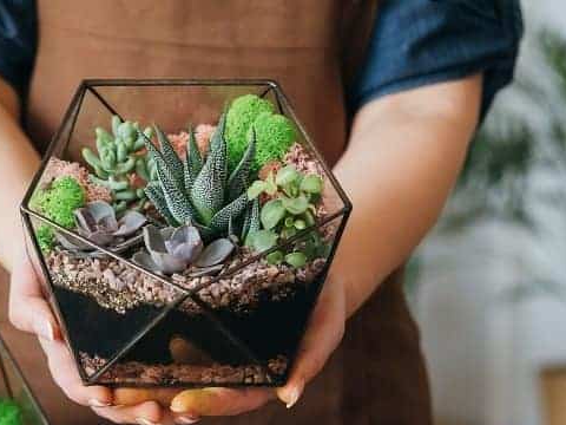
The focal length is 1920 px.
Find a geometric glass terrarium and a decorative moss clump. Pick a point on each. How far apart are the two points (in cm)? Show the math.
Geometric glass terrarium: at (182, 231), depth ~ 111.8 cm
Decorative moss clump: at (263, 128), depth ~ 117.5 cm
Difference across the image ~ 8.4 cm
Depth difference = 117.5 - 111.8 = 5.7 cm
Distance = sqrt(difference across the image**2 + depth difference**2) = sqrt(8.4**2 + 5.7**2) = 10.2 cm
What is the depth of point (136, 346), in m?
1.167
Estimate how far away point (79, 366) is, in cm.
120.2
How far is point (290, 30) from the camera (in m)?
1.526
